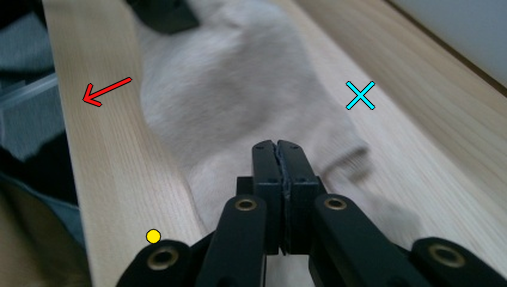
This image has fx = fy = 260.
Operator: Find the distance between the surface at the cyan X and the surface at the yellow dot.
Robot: Approx. 132 mm.
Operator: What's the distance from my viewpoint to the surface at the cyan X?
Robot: Approx. 143 mm.
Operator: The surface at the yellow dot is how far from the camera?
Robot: Approx. 129 mm.
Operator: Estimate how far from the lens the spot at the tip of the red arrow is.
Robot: Approx. 173 mm.
